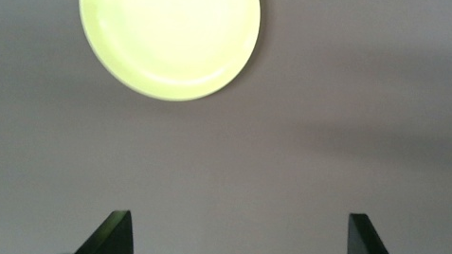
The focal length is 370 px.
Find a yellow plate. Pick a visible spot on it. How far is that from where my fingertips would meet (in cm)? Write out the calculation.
Where the fingertips would meet: pixel (244, 221), depth ≈ 16.4 cm
Yellow plate: pixel (170, 1), depth ≈ 37.9 cm
Forward = object depth - fingertip depth = 37.9 - 16.4 = 21.5 cm
Right of the fingertips ≈ -9.1 cm
Down from the fingertips ≈ -14.9 cm
Straight-line distance = √(forward² + right² + down²) = √(21.5² + (-9.1)² + (-14.9)²) = 27.7 cm
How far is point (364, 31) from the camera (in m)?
0.38
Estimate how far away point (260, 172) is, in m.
0.43
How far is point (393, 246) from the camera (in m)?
0.45
